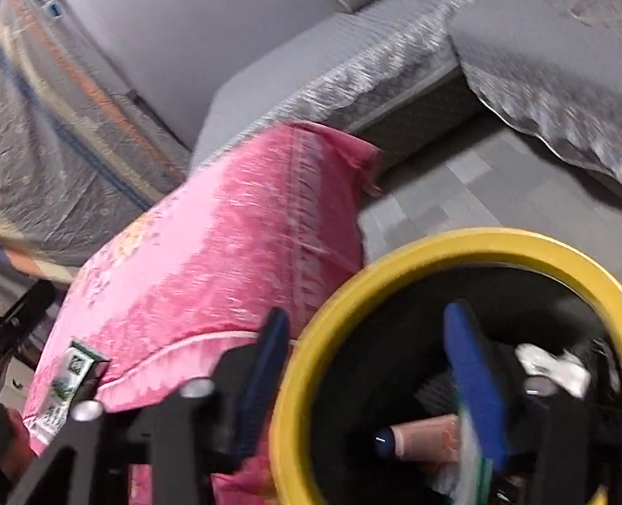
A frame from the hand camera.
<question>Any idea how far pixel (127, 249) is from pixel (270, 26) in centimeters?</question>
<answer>Roughly 156.3 cm in a straight line.</answer>
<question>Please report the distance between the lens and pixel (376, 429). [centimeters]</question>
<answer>34.8 cm, roughly.</answer>
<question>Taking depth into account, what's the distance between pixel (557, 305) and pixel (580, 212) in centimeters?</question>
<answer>Estimated: 70.5 cm.</answer>
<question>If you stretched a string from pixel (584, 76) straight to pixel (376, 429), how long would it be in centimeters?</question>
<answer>About 61.3 cm.</answer>
